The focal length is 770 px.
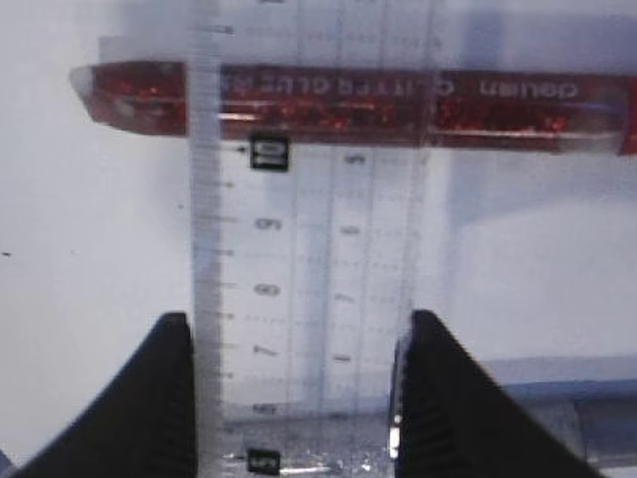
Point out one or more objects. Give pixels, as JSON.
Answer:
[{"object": "transparent ruler", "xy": [307, 137]}, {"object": "red glitter glue pen", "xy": [425, 110]}]

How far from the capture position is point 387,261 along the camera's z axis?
4.59 inches

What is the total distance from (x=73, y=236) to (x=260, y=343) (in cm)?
7.0

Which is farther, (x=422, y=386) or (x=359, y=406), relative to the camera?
(x=359, y=406)

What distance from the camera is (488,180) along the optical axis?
0.504 ft

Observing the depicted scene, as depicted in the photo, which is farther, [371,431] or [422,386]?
[371,431]

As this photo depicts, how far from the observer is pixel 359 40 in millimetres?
101

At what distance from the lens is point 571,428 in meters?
0.17

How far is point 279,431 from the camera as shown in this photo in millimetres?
127

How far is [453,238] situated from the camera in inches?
6.31

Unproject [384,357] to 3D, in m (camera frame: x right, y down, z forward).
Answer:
(0.010, 0.018, 0.123)

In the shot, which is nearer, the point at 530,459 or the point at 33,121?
the point at 530,459

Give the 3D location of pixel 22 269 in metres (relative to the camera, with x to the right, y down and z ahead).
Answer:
(-0.068, 0.007, 0.177)

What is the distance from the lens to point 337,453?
5.09 inches

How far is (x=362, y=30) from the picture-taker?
0.331 feet

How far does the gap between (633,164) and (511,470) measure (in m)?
0.09

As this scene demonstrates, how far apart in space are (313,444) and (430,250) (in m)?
0.05
